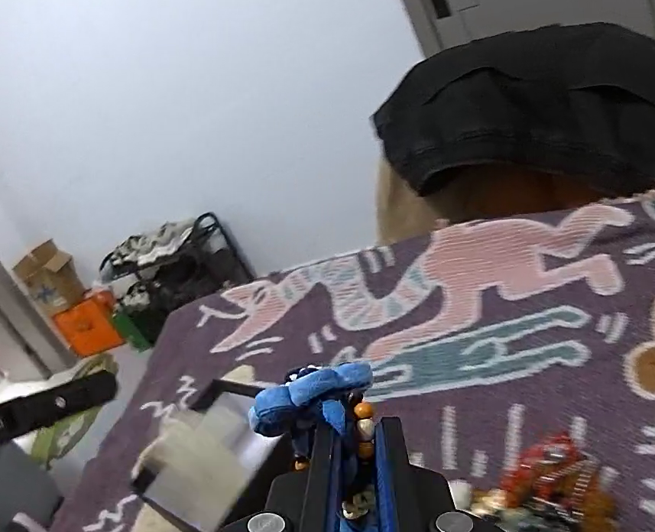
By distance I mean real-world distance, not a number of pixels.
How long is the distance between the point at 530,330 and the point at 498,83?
38.1 cm

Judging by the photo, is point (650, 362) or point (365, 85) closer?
point (650, 362)

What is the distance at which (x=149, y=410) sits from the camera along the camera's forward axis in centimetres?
46.4

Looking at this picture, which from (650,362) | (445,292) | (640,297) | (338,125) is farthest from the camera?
(338,125)

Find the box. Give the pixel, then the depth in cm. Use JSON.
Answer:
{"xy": [202, 468], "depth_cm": 30.1}

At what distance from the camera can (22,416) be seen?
17.4cm

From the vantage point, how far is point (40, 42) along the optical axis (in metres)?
1.638

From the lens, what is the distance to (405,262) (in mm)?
470

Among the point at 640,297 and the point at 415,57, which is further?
the point at 415,57

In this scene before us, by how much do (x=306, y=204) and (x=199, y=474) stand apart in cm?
163.7

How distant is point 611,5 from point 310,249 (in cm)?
153.2

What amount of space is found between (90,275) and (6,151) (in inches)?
33.09

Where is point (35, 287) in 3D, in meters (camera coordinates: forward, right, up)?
(2.303, -1.658, -0.083)

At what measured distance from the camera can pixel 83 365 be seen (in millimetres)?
2441

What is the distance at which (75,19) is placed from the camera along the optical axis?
5.153 ft

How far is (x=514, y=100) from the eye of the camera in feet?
1.867

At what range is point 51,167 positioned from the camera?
199.7cm

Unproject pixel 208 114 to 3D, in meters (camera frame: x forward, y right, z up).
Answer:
(1.740, -0.467, 0.598)
